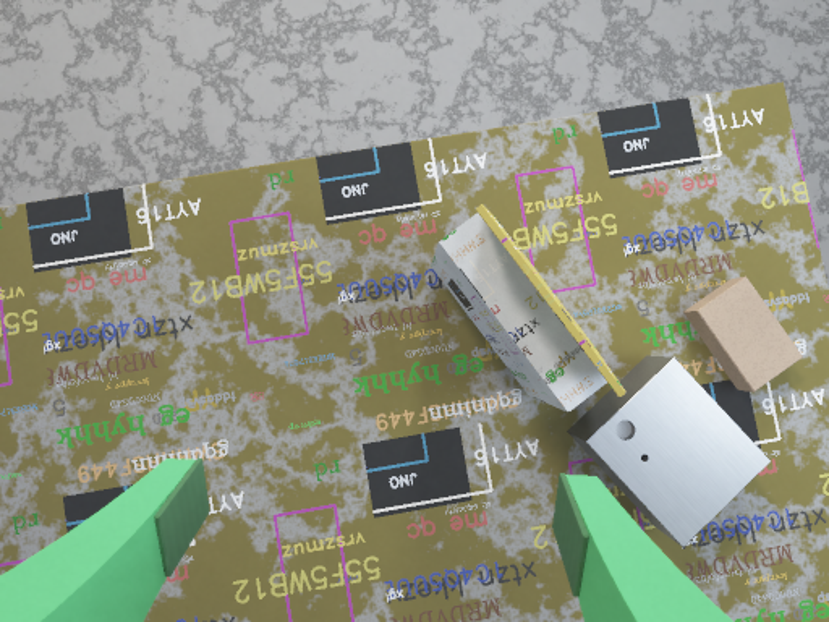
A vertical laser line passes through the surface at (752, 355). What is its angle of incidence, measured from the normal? 0 deg
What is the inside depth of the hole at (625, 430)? 0.6 cm
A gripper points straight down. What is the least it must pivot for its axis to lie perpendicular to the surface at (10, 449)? 0 deg
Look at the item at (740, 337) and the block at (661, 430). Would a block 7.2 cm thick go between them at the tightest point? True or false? false
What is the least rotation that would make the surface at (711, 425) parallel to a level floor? 0 deg
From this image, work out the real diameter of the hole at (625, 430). 1.4 cm
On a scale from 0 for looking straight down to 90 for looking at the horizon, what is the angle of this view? 4 deg
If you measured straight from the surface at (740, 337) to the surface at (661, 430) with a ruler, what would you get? 10.3 cm
